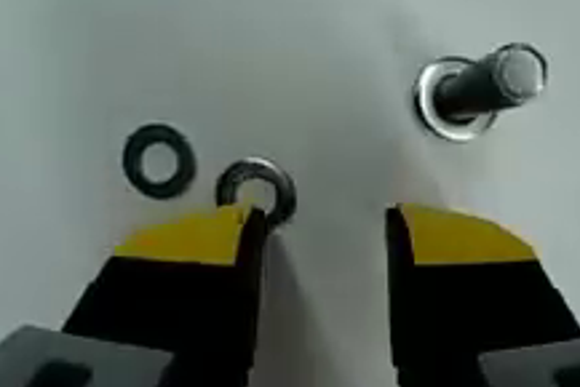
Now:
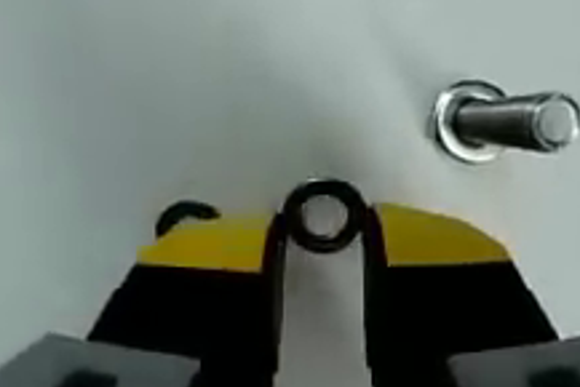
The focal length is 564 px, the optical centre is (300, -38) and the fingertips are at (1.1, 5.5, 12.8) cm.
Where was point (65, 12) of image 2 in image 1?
out of view
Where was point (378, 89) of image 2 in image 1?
[372, 59]
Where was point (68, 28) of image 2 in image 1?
out of view
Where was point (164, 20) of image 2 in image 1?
out of view
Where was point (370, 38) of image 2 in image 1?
[373, 6]
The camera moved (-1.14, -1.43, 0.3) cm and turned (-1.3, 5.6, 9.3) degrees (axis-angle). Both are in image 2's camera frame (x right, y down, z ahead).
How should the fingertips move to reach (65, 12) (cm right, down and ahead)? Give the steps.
Match in image 1: out of view, so can't triangulate
Depth ≈ 15.1 cm
Right of the camera ≈ -6.7 cm
Down from the camera ≈ 1.4 cm
From the fingertips = (right, down, depth) - fingertips = (-6.7, 1.4, 15.1) - (1.1, 5.5, 12.8) = (-7.8, -4.1, 2.3) cm
Between the fingers? no
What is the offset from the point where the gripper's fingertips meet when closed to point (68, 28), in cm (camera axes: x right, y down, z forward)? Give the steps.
Match in image 1: out of view, so can't triangulate
Depth ≈ 15.0 cm
Right of the camera ≈ -6.6 cm
Down from the camera ≈ 1.9 cm
From the fingertips = (right, down, depth) - fingertips = (-6.6, 1.9, 15.0) - (1.1, 5.5, 12.8) = (-7.7, -3.6, 2.2) cm
Between the fingers? no
